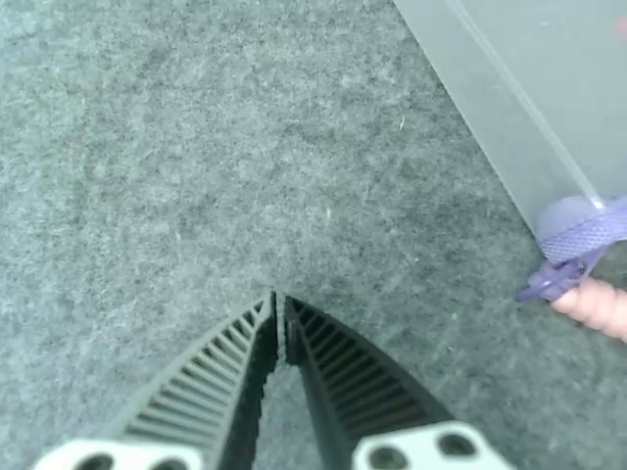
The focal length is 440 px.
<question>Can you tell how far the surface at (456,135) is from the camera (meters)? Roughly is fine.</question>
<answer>0.17 m.</answer>
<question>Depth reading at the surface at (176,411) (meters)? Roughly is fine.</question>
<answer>0.08 m.</answer>
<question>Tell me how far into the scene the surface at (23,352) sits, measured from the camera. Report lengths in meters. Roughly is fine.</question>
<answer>0.15 m.</answer>
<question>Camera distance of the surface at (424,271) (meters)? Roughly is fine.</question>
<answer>0.16 m.</answer>
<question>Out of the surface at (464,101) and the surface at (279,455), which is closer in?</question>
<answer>The surface at (279,455).</answer>
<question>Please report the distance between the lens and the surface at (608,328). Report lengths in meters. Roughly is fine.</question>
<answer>0.14 m.</answer>
